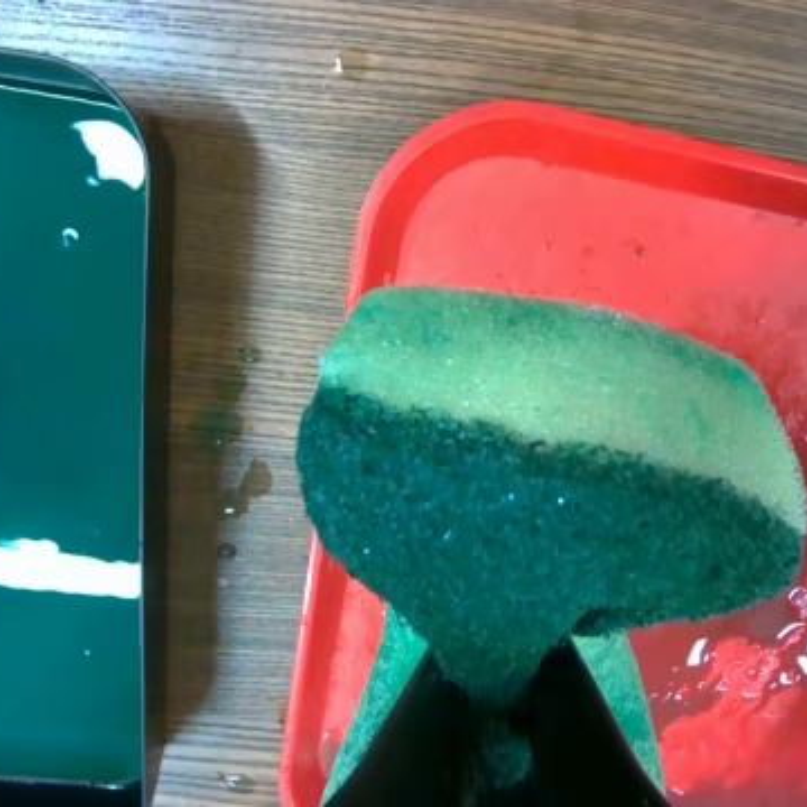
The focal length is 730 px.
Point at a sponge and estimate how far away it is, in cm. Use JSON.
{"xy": [552, 480], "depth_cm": 6.7}
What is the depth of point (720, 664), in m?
0.295
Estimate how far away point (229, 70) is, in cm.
21.7
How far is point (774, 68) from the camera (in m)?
0.228
